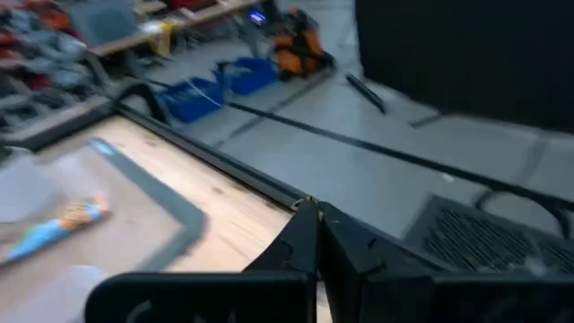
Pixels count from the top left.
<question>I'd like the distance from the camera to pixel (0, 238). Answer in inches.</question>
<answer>about 14.5in</answer>
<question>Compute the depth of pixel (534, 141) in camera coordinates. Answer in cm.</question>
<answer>about 151.4cm</answer>
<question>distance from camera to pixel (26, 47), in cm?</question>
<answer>about 163.0cm</answer>
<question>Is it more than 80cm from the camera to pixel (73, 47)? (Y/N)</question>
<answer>Y</answer>
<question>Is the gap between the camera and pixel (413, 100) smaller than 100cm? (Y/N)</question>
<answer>N</answer>
